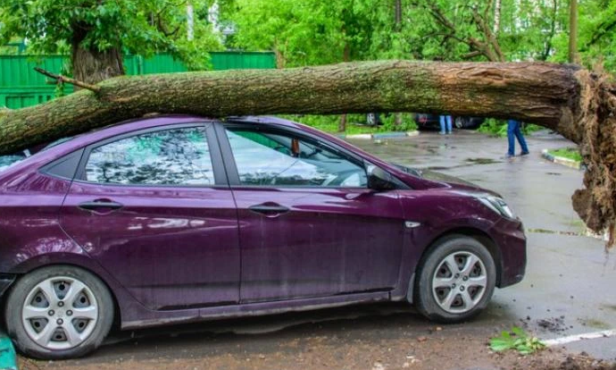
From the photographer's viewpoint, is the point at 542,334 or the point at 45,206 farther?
the point at 542,334

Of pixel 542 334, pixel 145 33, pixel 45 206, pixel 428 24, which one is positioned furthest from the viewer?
pixel 428 24

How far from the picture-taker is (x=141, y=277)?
16.1 ft

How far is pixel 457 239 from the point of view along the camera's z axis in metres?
5.64

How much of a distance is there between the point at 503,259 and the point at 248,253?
205cm

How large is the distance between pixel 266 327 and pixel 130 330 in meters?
1.01

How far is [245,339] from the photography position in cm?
539

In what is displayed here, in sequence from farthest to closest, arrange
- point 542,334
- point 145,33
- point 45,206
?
point 145,33 > point 542,334 > point 45,206

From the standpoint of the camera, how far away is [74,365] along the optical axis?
15.6 feet

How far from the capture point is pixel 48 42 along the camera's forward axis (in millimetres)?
9159

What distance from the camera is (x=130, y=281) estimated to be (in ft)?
16.1

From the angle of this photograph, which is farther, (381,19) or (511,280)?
(381,19)

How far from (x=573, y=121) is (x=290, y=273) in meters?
2.16

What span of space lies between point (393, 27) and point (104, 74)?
17.7 m

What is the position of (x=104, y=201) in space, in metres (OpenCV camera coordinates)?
(-1.34, 0.11, 4.84)

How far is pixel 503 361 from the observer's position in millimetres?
4979

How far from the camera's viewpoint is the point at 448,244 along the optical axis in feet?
18.4

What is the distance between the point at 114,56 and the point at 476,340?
612 centimetres

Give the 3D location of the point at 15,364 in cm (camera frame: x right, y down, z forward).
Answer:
(-174, 107, 438)

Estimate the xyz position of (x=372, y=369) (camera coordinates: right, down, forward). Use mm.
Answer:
(410, 1177, 4837)

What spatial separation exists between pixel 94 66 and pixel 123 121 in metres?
3.99

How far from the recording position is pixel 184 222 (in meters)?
4.96

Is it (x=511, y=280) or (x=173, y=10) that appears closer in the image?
(x=511, y=280)
